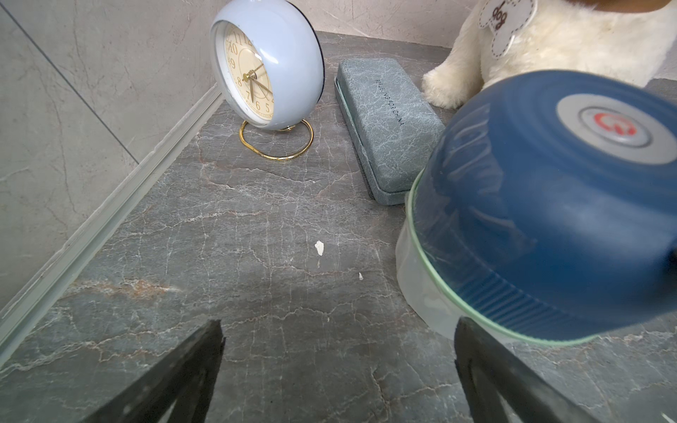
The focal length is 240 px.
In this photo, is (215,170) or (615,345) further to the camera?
(215,170)

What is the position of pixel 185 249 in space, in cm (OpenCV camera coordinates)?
(-10.7, 3.1, 16.8)

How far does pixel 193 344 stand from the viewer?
0.08 meters

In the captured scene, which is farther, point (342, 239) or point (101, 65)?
point (101, 65)

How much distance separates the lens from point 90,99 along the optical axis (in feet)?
0.72

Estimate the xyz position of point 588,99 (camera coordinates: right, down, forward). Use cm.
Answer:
(8.4, -3.2, 7.9)

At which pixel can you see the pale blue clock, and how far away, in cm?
[267, 69], 16.6 cm

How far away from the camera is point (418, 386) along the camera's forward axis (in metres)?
0.13

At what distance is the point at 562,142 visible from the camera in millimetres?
68

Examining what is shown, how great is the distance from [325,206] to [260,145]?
92 millimetres

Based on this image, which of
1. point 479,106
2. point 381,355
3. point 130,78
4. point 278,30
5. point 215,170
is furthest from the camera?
point 130,78

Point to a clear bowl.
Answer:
[414, 289]

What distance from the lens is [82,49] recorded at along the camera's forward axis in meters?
0.21

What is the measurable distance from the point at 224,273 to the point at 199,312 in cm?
2.5

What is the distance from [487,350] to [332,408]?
9.2 cm

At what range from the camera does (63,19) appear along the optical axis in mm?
192

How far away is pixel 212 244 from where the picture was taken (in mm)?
170

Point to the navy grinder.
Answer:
(549, 205)

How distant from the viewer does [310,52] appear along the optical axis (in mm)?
176

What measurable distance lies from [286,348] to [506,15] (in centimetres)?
25.1

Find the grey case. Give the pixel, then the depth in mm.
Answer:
(388,124), 195 mm
